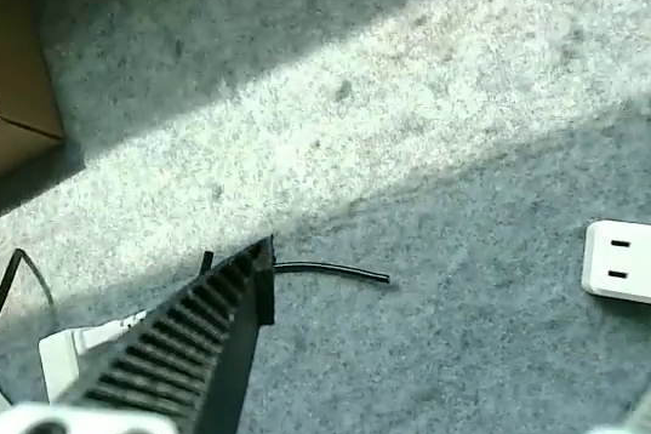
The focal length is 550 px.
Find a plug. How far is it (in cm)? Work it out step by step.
Location: (637, 262)
Edges: (634, 300), (643, 224)
Apparent size = √((643 − 634)² + (300 − 224)²) = 77 px
Physical size ≈ 2.9 cm
Depth = focal length × physical size / apparent size = 550 × 2.9 / 77 = 20.7 cm
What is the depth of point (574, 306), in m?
0.229
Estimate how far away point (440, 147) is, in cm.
25.8
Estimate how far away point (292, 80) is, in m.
0.288
